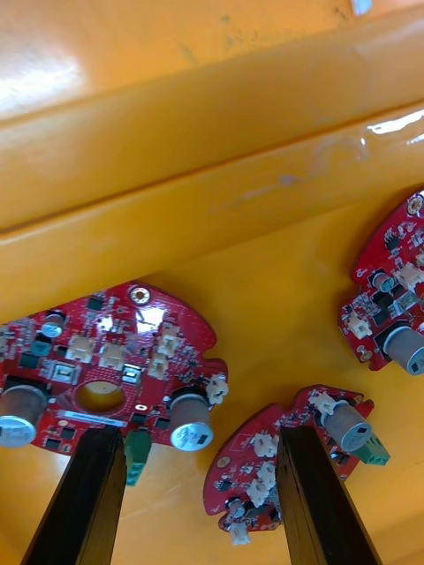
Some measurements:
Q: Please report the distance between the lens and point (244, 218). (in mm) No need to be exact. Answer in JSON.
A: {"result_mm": 64}
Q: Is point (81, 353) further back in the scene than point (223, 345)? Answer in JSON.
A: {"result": false}
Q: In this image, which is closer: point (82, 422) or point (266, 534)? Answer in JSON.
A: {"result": "point (82, 422)"}
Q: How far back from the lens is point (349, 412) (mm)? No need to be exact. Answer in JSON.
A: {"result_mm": 149}
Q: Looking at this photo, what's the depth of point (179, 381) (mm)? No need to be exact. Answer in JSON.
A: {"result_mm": 139}
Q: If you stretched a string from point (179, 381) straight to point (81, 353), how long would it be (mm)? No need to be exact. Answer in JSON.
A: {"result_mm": 41}
